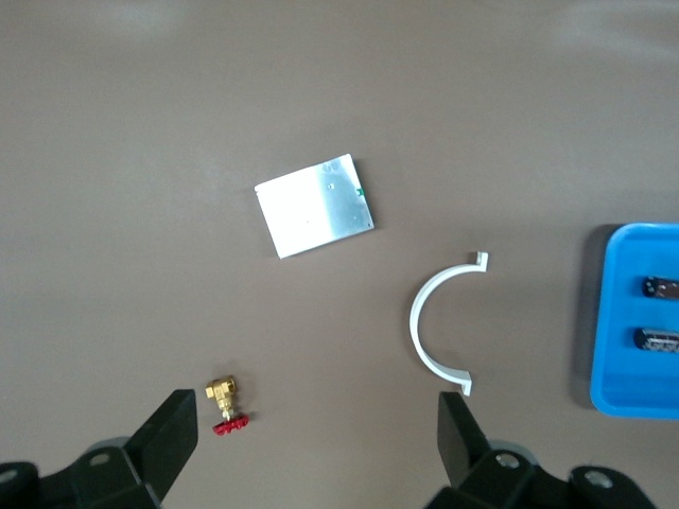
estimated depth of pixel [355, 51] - 53.9 cm
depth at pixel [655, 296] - 53.8 cm
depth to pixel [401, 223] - 56.4 cm
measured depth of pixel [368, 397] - 59.8 cm
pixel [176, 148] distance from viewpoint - 56.4 cm
